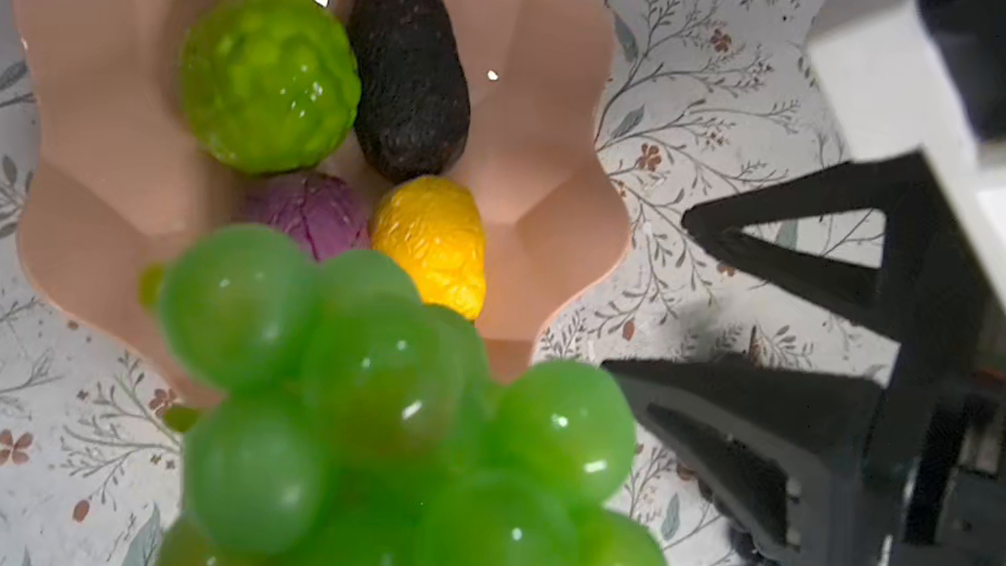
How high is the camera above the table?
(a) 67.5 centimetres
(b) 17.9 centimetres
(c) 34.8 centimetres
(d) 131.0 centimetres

(c)

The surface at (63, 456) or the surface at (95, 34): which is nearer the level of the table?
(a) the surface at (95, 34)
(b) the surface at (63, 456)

(b)

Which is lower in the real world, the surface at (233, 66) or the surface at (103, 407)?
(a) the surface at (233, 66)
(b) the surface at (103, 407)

(b)

